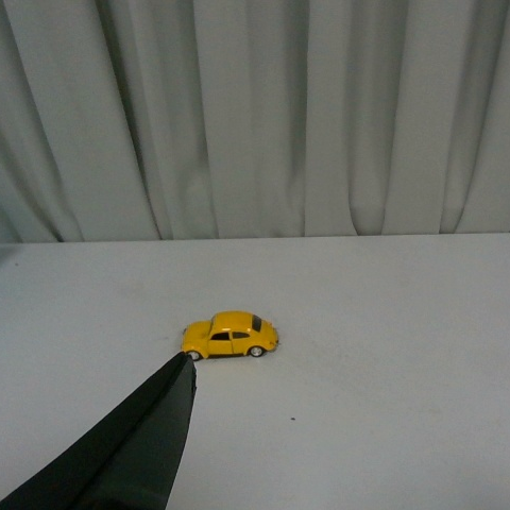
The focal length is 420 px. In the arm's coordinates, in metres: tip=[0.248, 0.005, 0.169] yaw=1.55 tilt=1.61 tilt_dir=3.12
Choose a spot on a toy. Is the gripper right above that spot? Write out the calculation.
Toy: pixel (235, 334)
Spot straight below the gripper: below the image
Gap right in the image ~ -0.094 m
Gap up in the image ~ 0.274 m
Image right, in the arm's axes = (cos(yaw), sin(yaw)) = (cos(1.55), sin(1.55)) = (0.021, 1.000)
Image up, in the arm's axes = (-sin(yaw), cos(yaw)) = (-1.000, 0.021)
Move = gap right * image right + gap up * image up = -0.094 * (0.021, 1.000) + 0.274 * (-1.000, 0.021) = (-0.276, -0.088) m
Target = tip + move = (0.248, 0.005) + (-0.276, -0.088) = (-0.028, -0.083) m
Length of the move = sqrt((-0.276)**2 + (-0.088)**2) = 0.290 m
Lined up (within 0.02 m)? 0.290 >= 0.02, so no
